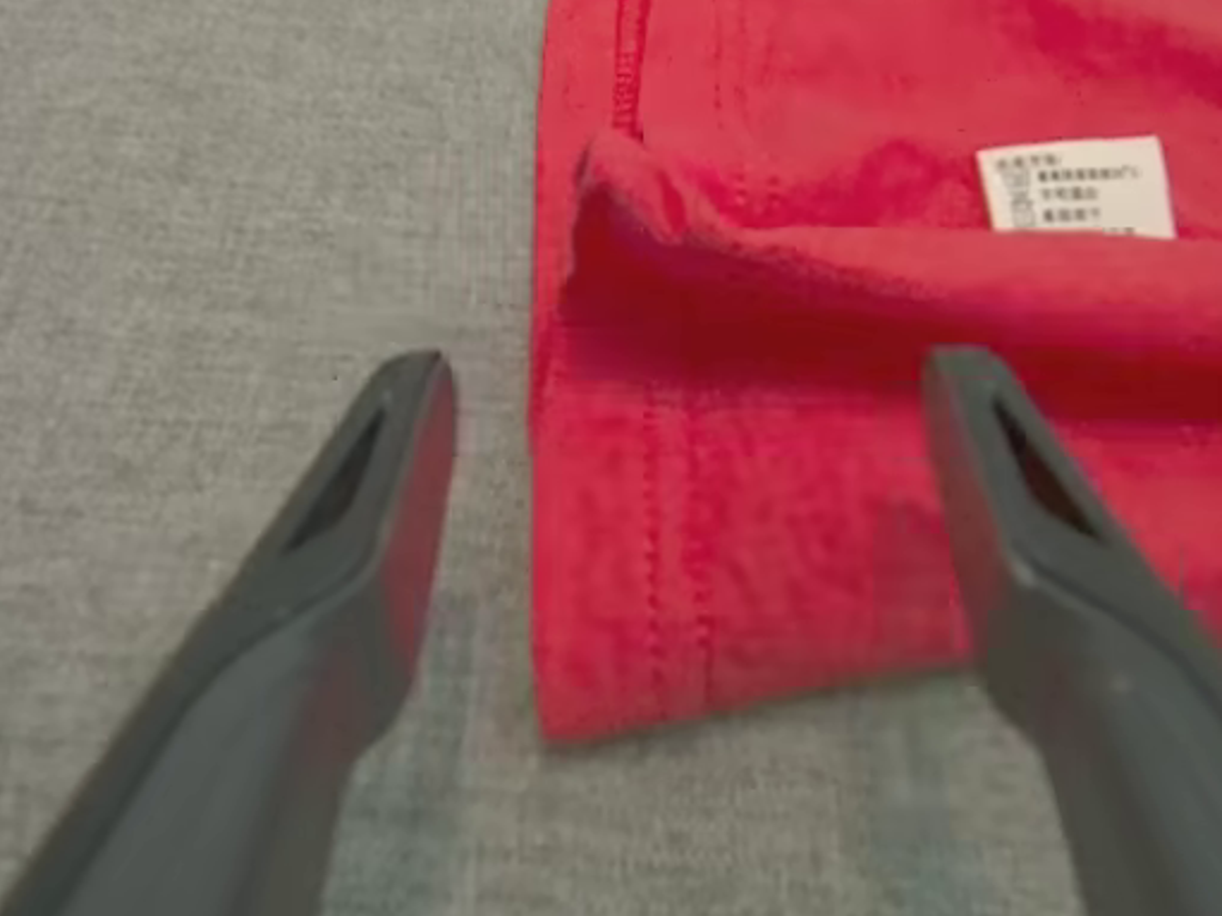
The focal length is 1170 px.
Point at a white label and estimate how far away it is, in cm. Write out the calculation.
Pixel: (1086, 182)
Edge pixels: (984, 187), (1168, 187)
Apparent size = 1168 - 984 = 184 px
True size ≈ 2.7 cm
Distance from the camera = focal length × true size / apparent size = 1170 × 2.7 / 184 = 17.2 cm
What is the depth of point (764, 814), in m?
0.119
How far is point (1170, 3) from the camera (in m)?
0.205
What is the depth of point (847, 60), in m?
0.190
